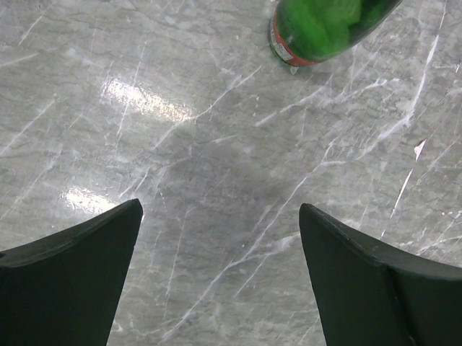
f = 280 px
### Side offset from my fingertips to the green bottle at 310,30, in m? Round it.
0.06 to the right

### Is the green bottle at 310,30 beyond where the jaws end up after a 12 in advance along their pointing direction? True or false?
False

